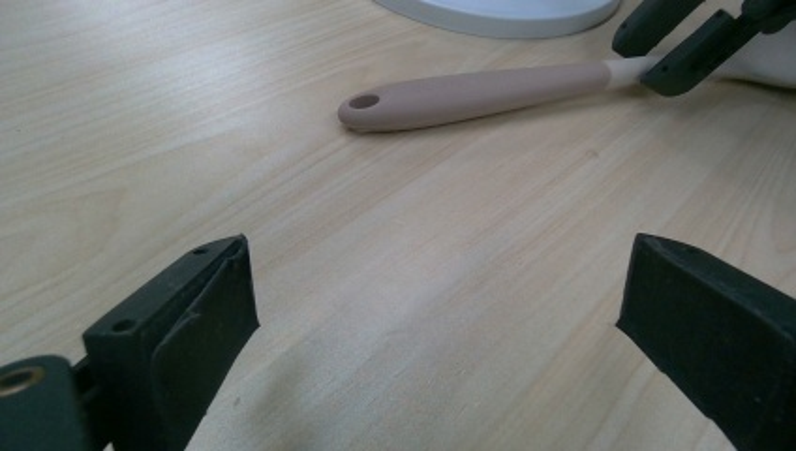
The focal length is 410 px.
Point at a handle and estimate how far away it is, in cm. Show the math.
Position in the image: (479, 93)
Edges: (473, 74), (478, 115)
Size in pixels = sqrt((478 - 473)^2 + (115 - 74)^2) = 41 px
True size ≈ 1.9 cm
Depth = focal length * true size / size in pixels = 410 * 1.9 / 41 = 19.0 cm
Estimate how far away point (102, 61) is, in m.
0.189
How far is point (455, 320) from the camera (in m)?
0.134
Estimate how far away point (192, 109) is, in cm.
17.6
